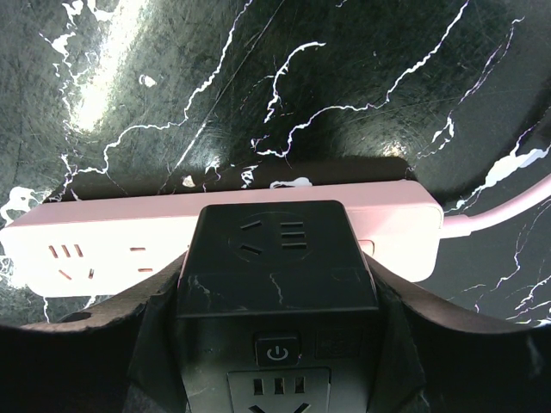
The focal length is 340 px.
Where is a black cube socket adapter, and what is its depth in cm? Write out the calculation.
Location: (278, 307)
Opposite edges: (177, 306), (378, 306)
Apparent span = 378 - 177 = 201 px
Real span: about 5.3 cm
Distance from the camera = focal length * real span / apparent span = 340 * 5.3 / 201 = 9.0 cm
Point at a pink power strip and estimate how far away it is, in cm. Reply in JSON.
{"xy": [98, 247], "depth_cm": 15.7}
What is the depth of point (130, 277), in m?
0.165
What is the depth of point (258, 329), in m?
0.089
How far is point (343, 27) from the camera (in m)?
0.132
